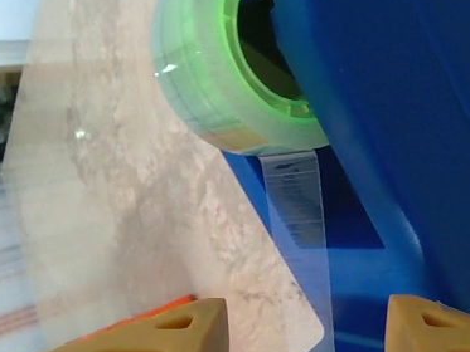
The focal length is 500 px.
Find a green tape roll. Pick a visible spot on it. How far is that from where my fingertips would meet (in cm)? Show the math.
Where the fingertips would meet: at (309, 318), depth ≈ 9.4 cm
Green tape roll: at (226, 79), depth ≈ 8.7 cm
Forward = object depth − fingertip depth = 8.7 − 9.4 = -0.7 cm
Right of the fingertips ≈ -1.5 cm
Down from the fingertips ≈ -4.4 cm
Straight-line distance = √(forward² + right² + down²) = √((-0.7)² + (-1.5)² + (-4.4)²) = 4.7 cm
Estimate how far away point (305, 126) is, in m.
0.095
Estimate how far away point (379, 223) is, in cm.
9.5
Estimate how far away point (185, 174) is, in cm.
28.5
